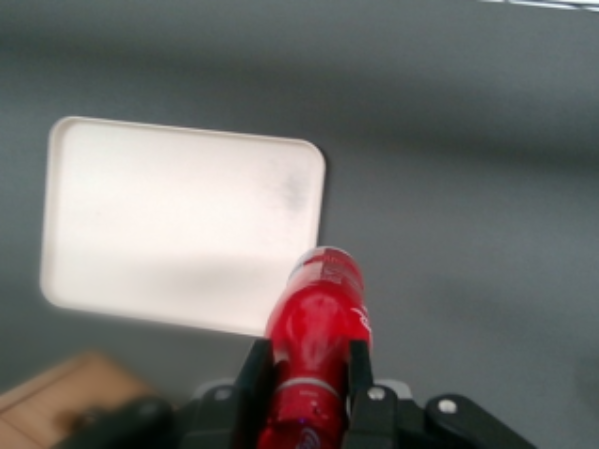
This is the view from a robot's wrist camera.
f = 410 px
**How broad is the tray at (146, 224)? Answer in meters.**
0.270 m

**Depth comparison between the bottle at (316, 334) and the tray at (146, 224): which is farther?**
the tray

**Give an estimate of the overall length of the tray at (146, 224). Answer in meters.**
0.386 m

